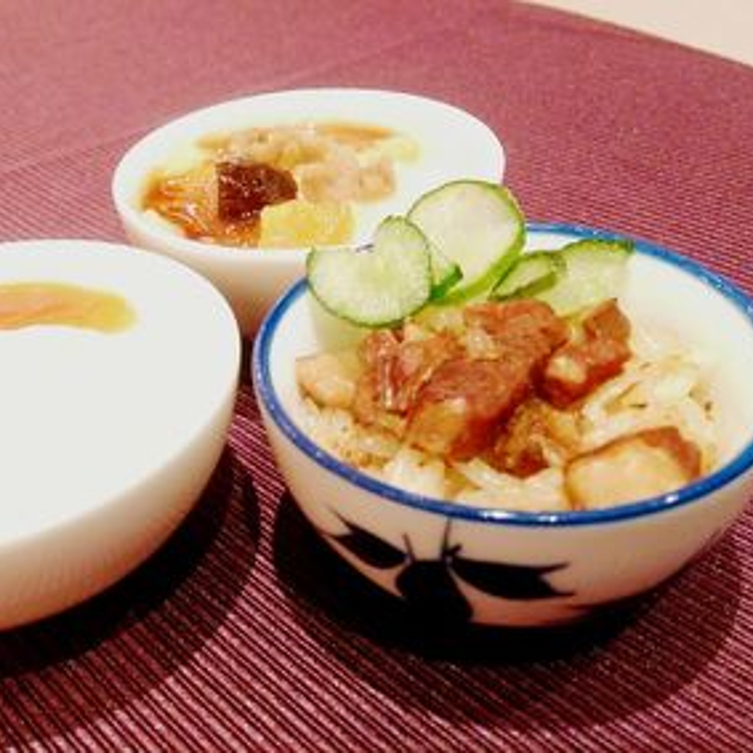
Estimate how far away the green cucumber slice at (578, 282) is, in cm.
22.2
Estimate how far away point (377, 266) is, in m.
0.223
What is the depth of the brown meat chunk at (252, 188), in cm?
28.9
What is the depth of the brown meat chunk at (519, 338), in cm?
20.7
